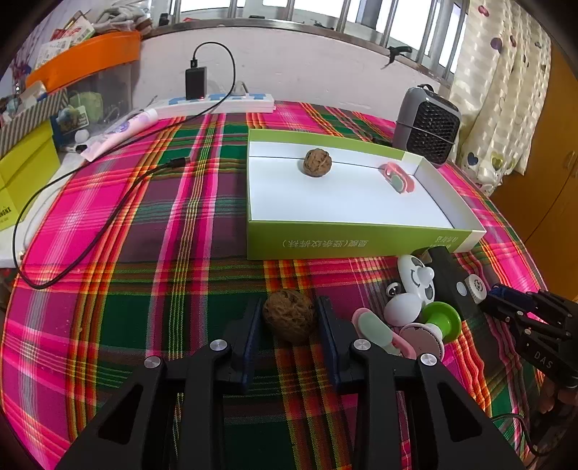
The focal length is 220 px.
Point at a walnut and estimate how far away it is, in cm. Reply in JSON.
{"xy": [317, 163], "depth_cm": 20.9}
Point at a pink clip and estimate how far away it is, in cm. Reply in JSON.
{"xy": [397, 178], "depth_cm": 23.4}
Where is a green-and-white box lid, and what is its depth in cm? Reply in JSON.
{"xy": [354, 243], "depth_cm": 14.6}
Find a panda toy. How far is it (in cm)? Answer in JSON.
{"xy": [415, 277], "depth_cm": 13.3}
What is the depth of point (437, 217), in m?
0.222
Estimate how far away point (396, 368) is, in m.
0.065
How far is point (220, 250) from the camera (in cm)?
15.0
